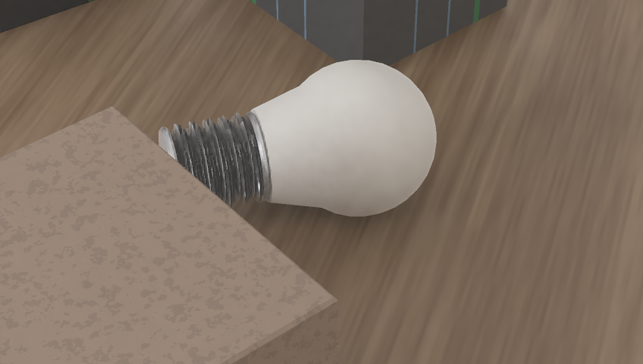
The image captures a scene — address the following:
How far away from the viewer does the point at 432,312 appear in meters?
0.375

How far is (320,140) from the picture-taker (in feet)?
1.236

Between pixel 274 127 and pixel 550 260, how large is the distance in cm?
8.4

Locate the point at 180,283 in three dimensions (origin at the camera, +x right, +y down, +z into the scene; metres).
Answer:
(-0.029, 0.021, 0.290)

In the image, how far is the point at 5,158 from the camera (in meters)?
0.320

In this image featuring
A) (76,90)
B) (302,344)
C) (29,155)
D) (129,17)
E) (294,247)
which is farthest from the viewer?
(129,17)

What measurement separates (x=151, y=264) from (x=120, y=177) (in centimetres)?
2.9

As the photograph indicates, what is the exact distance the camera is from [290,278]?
29.1 cm

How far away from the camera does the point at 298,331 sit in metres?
0.283

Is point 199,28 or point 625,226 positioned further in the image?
point 199,28

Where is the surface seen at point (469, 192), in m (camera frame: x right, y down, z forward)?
(0.043, 0.003, 0.412)

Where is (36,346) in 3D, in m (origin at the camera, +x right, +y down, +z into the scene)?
(-0.055, 0.032, 0.277)

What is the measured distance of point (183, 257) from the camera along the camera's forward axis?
0.969 feet

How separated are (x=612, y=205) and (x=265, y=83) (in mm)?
117

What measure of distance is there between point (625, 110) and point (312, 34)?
0.338 ft

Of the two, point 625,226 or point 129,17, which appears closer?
point 625,226

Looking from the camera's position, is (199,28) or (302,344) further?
(199,28)

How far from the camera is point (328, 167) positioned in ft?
1.239

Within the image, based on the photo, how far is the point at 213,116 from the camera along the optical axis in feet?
1.440

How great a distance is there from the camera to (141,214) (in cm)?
30.5

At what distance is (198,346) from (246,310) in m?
0.013

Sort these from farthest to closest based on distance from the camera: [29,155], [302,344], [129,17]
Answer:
[129,17] > [29,155] > [302,344]
